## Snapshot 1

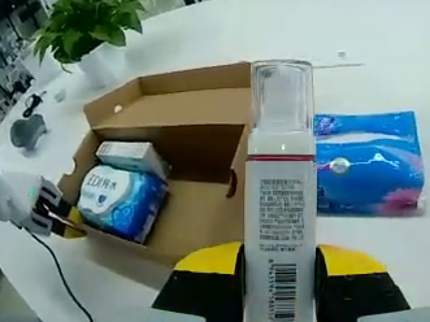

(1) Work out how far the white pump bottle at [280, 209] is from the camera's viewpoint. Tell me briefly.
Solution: About 9.7 centimeters.
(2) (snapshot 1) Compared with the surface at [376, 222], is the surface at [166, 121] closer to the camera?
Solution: no
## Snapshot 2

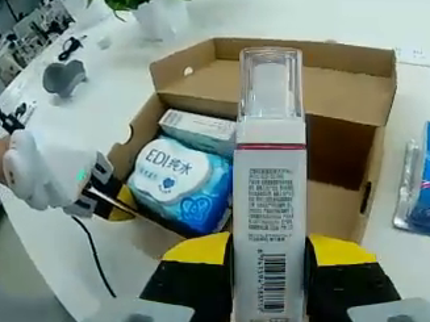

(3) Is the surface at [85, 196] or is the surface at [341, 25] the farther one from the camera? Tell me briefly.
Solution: Probably the surface at [341, 25].
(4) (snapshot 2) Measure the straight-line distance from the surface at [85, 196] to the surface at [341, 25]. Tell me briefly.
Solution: roughly 54.2 centimeters
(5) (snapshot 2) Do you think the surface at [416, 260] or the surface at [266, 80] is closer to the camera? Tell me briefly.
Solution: Pretty sure it's the surface at [266, 80].
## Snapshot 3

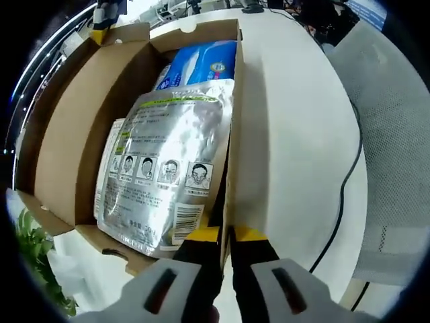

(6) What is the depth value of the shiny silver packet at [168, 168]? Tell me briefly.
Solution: The shiny silver packet at [168, 168] sits about 9.6 centimeters away.
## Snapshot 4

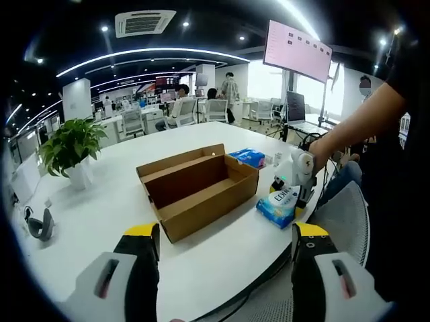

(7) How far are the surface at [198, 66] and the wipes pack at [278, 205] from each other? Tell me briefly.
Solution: approx 683.7 centimeters
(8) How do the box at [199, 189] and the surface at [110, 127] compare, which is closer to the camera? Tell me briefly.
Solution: The box at [199, 189] is closer.
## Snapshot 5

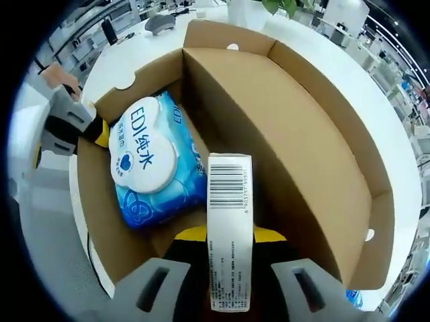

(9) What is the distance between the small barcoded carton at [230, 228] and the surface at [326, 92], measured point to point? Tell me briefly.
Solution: That's roughly 19.9 centimeters.
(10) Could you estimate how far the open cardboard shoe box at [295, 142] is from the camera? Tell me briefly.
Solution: It's roughly 8.9 centimeters from the lens.
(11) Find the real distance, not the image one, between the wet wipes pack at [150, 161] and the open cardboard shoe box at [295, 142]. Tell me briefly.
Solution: About 11.2 centimeters.
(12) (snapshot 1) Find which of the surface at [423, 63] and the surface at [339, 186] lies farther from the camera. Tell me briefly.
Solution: It would be the surface at [423, 63].
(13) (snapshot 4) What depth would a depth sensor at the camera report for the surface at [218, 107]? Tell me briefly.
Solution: 302.0 centimeters.
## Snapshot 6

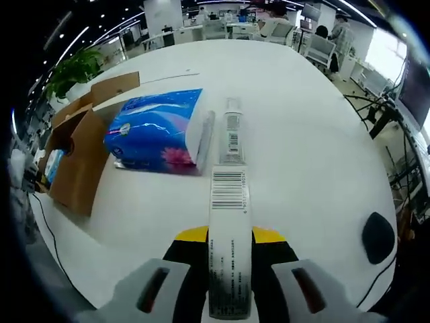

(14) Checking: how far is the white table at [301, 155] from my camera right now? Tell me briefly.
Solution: 18.3 centimeters from the camera.
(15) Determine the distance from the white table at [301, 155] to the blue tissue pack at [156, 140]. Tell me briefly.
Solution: 19.1 centimeters
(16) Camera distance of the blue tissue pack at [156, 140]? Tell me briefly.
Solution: 13.8 centimeters.
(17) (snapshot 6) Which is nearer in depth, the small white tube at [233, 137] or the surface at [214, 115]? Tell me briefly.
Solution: The small white tube at [233, 137], I think.
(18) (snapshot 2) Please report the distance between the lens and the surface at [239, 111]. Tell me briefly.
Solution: 10.5 centimeters, roughly.
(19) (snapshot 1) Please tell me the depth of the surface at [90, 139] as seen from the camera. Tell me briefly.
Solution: 42.1 centimeters.
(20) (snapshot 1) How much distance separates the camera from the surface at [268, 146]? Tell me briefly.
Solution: It's about 9.9 centimeters away.
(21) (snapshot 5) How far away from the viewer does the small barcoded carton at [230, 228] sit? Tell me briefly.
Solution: The camera is 7.7 centimeters from the small barcoded carton at [230, 228].
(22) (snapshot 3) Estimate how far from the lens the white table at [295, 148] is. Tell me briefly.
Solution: The depth is 14.8 centimeters.
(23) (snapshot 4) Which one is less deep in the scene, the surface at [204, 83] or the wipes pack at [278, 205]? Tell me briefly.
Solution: The wipes pack at [278, 205] is nearer the lens.
